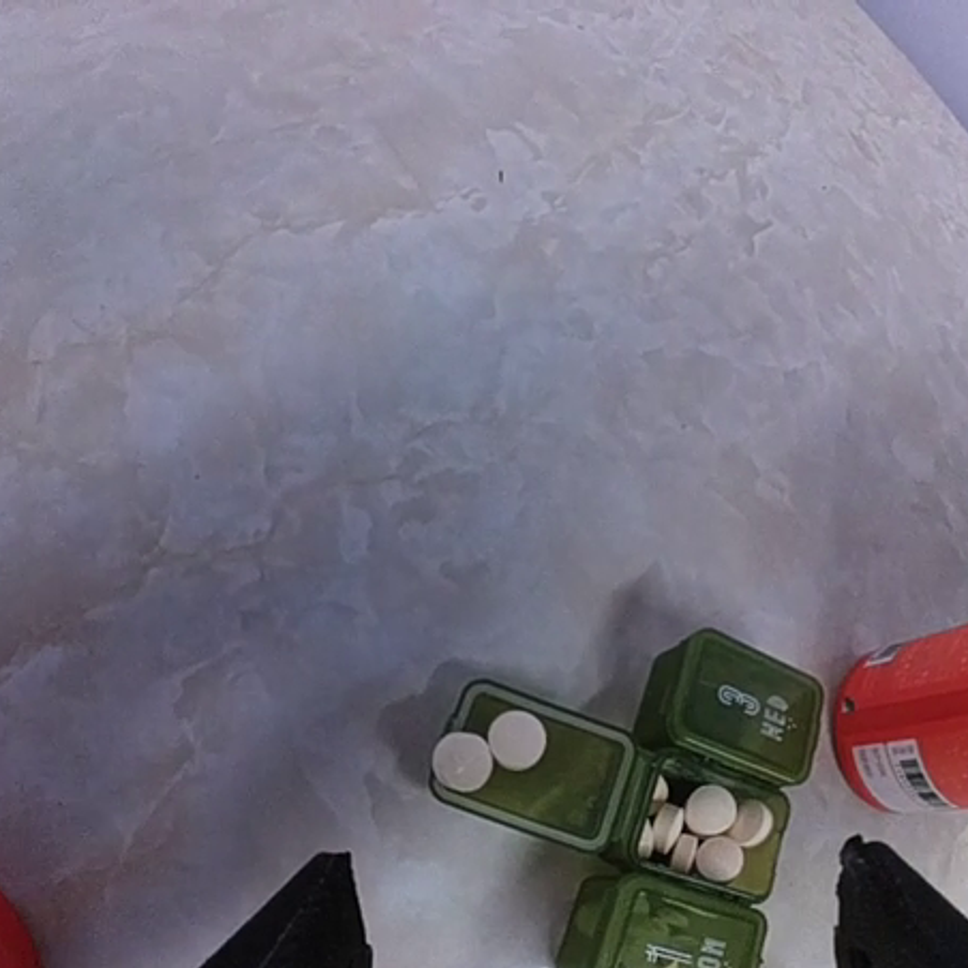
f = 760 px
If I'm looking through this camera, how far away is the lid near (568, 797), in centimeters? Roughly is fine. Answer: ~15 centimeters
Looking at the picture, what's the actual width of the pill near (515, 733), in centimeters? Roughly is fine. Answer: ~1 centimeter
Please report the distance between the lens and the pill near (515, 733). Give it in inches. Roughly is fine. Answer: ~6 inches
